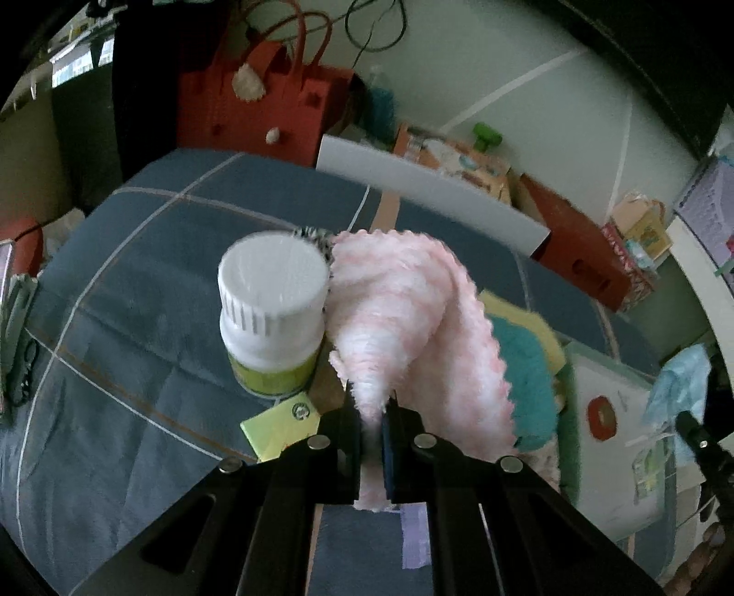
In terms of distance from the camera, by what margin does the blue checked bed cover at (x=138, y=298) exceed the ribbed cap at (x=273, y=312)?
a: 132mm
b: 242mm
c: 39mm
d: 72mm
d
What distance separates the surface at (x=174, y=465) from the camera?
a: 132mm
b: 244mm
a
Can you tell how far the surface at (x=519, y=382) is from the camera?
a: 136mm
b: 501mm
c: 961mm
d: 261mm
a
Work out how far the surface at (x=434, y=360) is from the camera's viewpoint.
a: 1077mm
b: 124mm
c: 523mm
d: 254mm
b
Is the surface at (x=156, y=496) at less than 80mm from the camera?
a: No
b: Yes
a
What is the distance between the camera and the surface at (x=228, y=436)?
a: 328mm
b: 689mm
c: 156mm
c
between the surface at (x=446, y=279) and the surface at (x=399, y=213) which is further from camera
a: the surface at (x=446, y=279)
b: the surface at (x=399, y=213)
b
